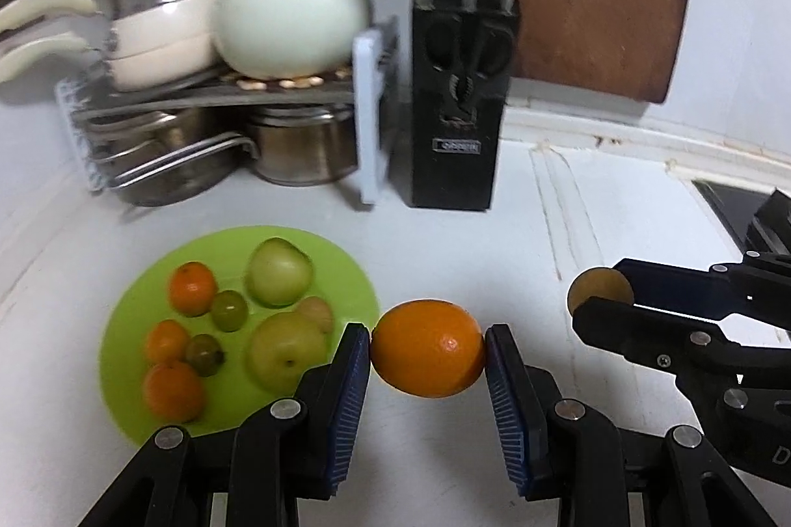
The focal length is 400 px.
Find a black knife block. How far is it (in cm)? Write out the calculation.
Position in the image: (455, 148)
Edges: (411, 85), (507, 92)
Size in pixels = sqrt((507 - 411)^2 + (92 - 85)^2) = 96 px
Physical size: about 8.4 cm
Depth = focal length * physical size / size in pixels = 400 * 8.4 / 96 = 35.0 cm
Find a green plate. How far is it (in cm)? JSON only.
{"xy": [234, 397], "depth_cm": 22.3}
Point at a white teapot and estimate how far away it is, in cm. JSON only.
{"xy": [295, 0], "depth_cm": 26.8}
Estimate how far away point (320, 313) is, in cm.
25.8
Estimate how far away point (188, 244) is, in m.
0.312
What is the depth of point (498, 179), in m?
0.453
